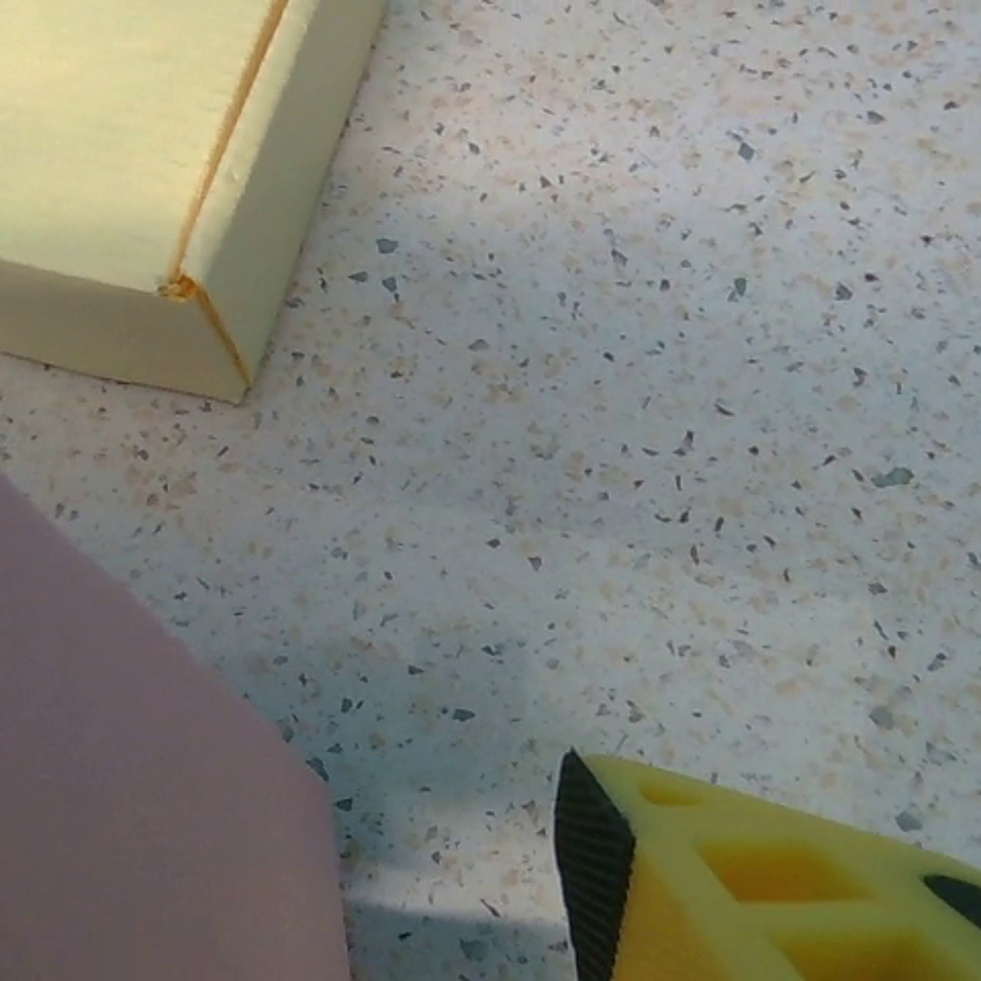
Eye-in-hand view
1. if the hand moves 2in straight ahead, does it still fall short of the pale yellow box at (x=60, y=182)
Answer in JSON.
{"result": true}
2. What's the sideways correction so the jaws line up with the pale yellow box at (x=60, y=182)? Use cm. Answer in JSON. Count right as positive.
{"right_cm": -5.4}
